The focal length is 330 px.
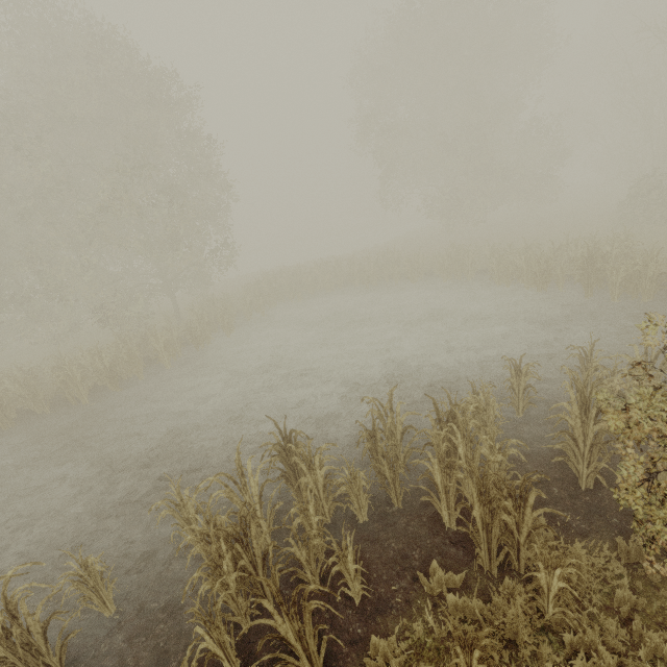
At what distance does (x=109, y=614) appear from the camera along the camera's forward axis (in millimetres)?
5168

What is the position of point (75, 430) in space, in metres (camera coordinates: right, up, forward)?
(-8.72, -3.29, 11.27)

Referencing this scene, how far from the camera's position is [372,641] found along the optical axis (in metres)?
3.95

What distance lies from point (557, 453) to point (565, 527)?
1615 millimetres

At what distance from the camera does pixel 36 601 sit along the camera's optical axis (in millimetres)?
5691

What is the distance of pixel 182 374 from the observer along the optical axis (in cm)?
1404

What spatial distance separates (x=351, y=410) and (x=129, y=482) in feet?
18.9

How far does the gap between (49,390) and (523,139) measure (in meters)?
34.7

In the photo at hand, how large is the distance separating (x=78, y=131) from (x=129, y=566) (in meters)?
19.6

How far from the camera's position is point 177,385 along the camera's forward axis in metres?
13.1

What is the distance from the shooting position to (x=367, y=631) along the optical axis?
4266mm

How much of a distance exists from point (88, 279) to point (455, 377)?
56.1 ft

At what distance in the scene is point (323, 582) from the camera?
4.95 m

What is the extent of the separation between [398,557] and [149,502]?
555 cm

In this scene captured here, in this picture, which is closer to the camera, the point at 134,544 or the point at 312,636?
the point at 312,636

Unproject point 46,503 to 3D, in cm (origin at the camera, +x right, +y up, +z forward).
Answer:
(-695, -412, 807)

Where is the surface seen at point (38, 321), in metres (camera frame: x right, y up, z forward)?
(-16.58, 0.67, 18.72)

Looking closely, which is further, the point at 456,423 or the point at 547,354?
the point at 547,354

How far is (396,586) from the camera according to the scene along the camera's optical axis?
4684mm

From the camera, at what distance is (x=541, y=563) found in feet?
12.1

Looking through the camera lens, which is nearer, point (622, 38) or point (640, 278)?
point (640, 278)

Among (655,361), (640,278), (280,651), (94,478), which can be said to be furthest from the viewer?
(640,278)

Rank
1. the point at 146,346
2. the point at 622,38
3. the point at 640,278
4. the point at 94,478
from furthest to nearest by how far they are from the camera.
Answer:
the point at 622,38 > the point at 146,346 > the point at 640,278 > the point at 94,478
